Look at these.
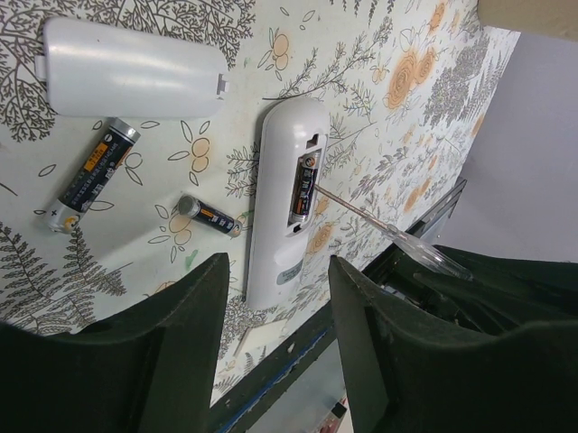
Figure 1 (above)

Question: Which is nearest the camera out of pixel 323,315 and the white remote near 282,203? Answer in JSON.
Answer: {"value": "white remote near 282,203"}

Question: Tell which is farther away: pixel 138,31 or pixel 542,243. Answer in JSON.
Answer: {"value": "pixel 542,243"}

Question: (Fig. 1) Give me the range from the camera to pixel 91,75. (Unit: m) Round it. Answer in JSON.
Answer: {"value_m": 0.11}

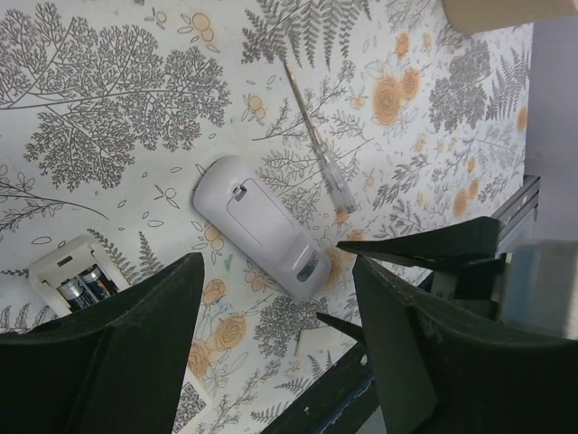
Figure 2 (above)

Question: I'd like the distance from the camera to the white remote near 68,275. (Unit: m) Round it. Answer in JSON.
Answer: {"value_m": 0.18}

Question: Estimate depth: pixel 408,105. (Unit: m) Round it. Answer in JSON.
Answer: {"value_m": 0.36}

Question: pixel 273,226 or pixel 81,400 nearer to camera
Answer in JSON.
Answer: {"value": "pixel 81,400"}

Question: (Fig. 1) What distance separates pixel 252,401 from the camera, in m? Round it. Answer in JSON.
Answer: {"value_m": 0.36}

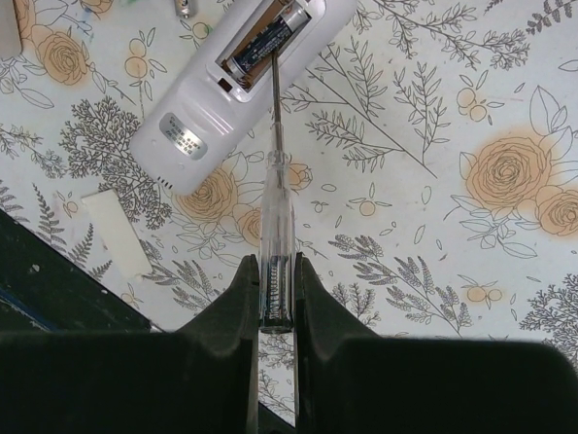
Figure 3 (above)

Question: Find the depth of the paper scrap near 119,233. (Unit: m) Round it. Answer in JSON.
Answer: {"value_m": 0.25}

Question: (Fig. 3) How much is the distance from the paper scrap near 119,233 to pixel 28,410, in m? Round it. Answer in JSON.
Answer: {"value_m": 0.24}

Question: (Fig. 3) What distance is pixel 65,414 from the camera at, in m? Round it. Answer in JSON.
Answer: {"value_m": 0.03}

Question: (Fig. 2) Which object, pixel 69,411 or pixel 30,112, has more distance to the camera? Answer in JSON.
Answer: {"value": "pixel 30,112"}

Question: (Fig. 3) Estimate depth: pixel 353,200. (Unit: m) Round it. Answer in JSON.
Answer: {"value_m": 0.22}

